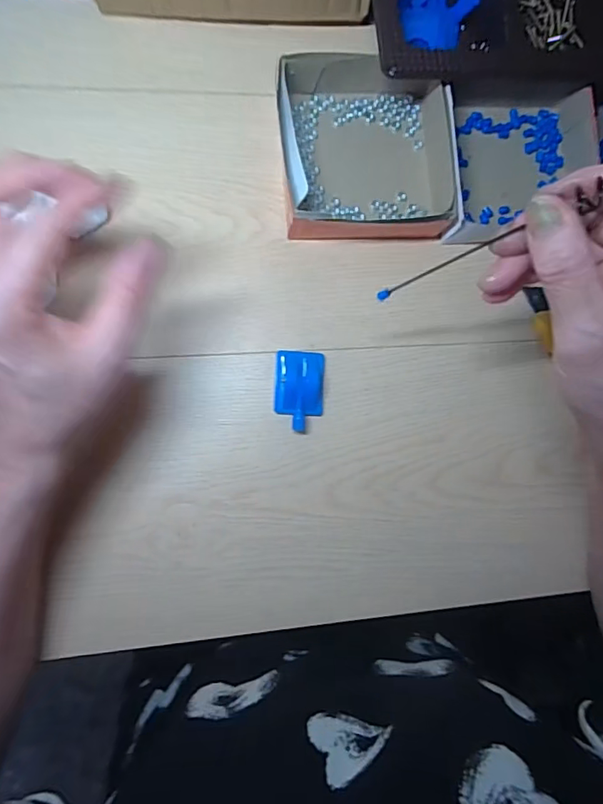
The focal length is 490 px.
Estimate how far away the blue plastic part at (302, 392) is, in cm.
34.7
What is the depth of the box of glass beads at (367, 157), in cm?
35.5
